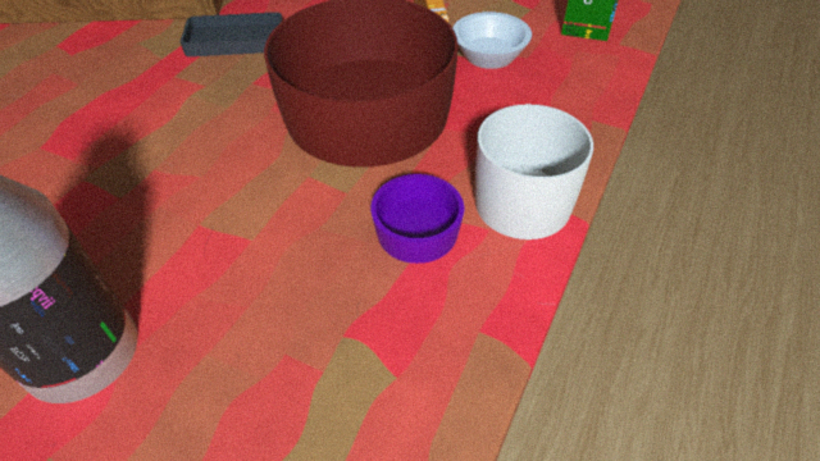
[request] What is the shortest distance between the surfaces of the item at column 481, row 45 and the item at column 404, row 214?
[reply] approximately 12.6 centimetres
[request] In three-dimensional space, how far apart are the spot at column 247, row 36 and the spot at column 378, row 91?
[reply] approximately 12.7 centimetres
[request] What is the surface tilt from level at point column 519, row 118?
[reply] approximately 90 deg
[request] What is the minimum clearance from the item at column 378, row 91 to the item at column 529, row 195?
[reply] approximately 3.8 centimetres
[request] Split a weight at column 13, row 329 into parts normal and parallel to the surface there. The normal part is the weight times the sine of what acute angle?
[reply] approximately 0 deg
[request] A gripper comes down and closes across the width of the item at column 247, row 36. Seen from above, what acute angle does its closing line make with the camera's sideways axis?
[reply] approximately 86 deg
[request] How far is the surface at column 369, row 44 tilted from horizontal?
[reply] approximately 84 deg
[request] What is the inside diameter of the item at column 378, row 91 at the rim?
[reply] approximately 11.0 centimetres
